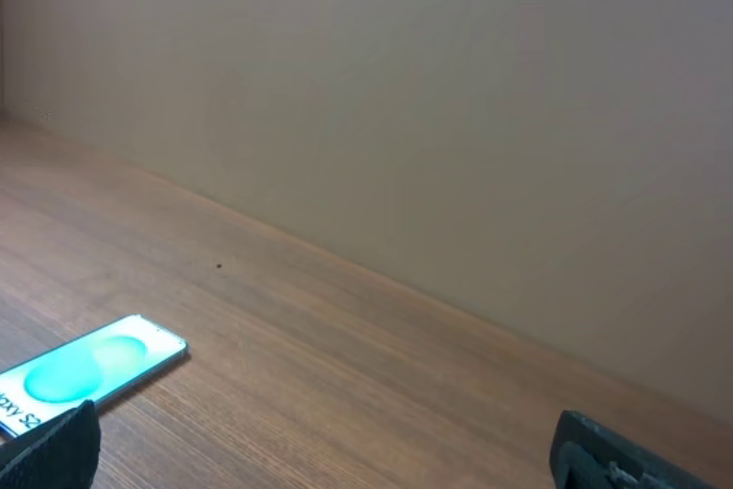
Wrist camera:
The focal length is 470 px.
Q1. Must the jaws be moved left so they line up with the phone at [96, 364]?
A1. yep

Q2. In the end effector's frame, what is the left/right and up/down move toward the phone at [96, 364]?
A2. left by 175 mm / down by 148 mm

